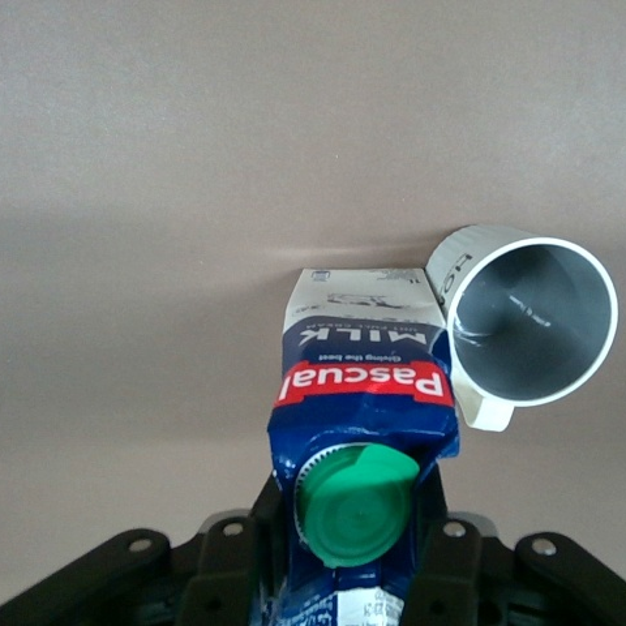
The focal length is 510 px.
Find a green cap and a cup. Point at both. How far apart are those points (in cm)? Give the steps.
Green cap: pixel (352, 496), depth ≈ 12.7 cm
Cup: pixel (527, 300), depth ≈ 31.4 cm
Offset across the image ≈ 11.1 cm
Depth offset = 31.4 − 12.7 = 18.7 cm
Total distance = √(offset across the image² + depth offset²) = √(11.1² + 18.7²) = 21.7 cm
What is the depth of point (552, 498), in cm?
37.9
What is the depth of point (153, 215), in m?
0.30
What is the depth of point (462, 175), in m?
0.31
